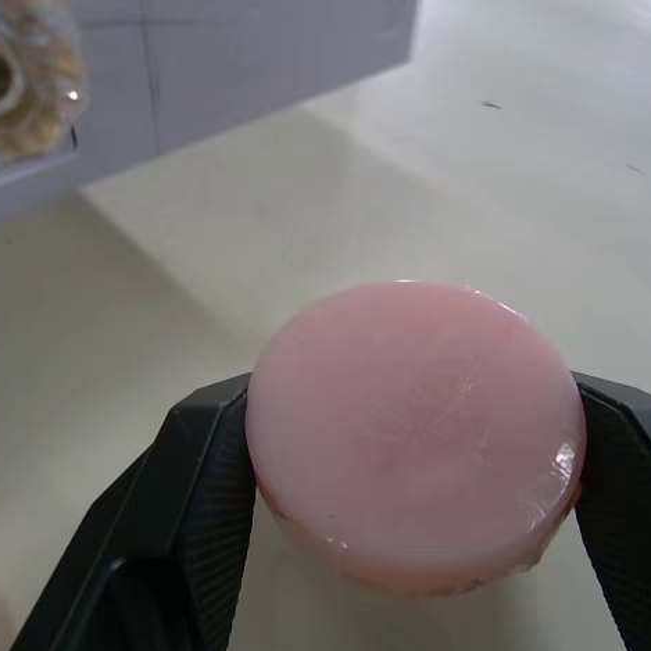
Input: Can I get the width of the round pink makeup sponge at [417, 417]?
a) 1.6 cm
b) 2.9 cm
c) 5.0 cm
d) 8.8 cm
Output: c)
Input: How far back from the lens is the round pink makeup sponge at [417, 417]?
a) 4.5 cm
b) 8.3 cm
c) 15.4 cm
d) 28.6 cm
Output: b)
